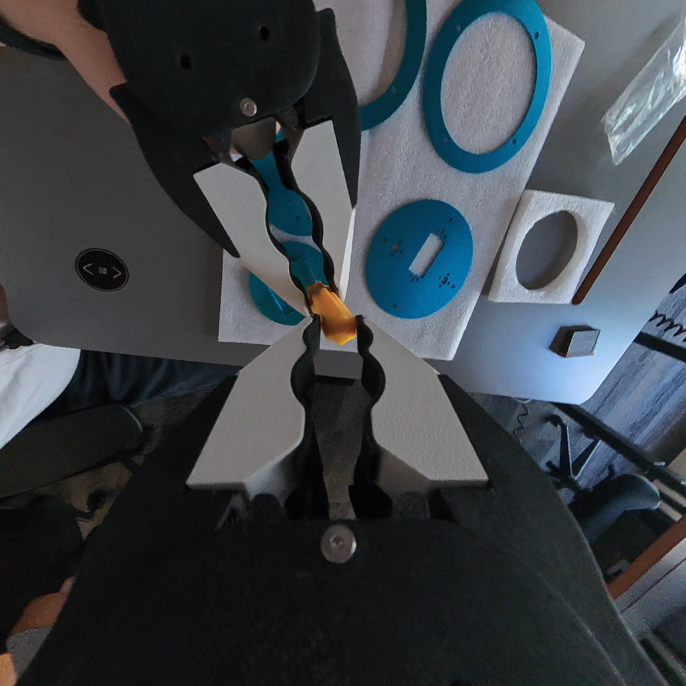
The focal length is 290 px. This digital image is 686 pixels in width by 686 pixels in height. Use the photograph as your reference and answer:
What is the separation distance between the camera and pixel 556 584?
48mm

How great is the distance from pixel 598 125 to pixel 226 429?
1.400ft

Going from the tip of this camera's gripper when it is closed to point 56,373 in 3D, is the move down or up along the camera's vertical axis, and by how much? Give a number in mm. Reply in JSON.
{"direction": "down", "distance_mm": 46}

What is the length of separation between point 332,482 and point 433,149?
1529 mm

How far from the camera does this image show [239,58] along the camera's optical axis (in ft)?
0.346

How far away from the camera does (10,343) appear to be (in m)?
0.244

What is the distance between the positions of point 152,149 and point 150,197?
0.434 ft

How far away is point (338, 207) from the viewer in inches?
6.00

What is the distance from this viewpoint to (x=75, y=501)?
114.9cm

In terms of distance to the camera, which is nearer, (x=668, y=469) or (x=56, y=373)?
(x=56, y=373)

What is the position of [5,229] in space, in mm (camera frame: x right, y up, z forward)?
(-244, 82, 208)

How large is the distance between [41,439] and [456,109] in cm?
60.7

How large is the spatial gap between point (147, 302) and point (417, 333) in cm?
27.5

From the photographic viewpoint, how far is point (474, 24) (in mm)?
222

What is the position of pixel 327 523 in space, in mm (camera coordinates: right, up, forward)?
(-3, -33, 53)

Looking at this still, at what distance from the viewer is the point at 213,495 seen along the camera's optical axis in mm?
62

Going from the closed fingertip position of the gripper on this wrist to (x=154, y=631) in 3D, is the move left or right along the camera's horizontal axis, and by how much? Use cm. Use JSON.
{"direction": "left", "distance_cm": 2.5}

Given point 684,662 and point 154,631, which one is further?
point 684,662

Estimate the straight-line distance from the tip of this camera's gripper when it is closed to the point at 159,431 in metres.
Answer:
1.246

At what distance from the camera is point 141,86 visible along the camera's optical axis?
0.334 ft

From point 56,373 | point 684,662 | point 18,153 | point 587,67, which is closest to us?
point 18,153

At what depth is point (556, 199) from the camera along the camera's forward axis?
0.970 feet

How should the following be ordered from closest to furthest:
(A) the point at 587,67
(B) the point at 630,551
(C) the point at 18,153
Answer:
(C) the point at 18,153 → (A) the point at 587,67 → (B) the point at 630,551

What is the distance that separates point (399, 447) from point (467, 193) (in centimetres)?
29.0

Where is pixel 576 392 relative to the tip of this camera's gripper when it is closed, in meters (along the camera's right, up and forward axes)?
(0.392, -0.096, 0.329)

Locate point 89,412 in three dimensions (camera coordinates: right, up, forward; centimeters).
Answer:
(-34.1, -9.4, 38.7)

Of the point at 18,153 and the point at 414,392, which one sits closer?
the point at 414,392
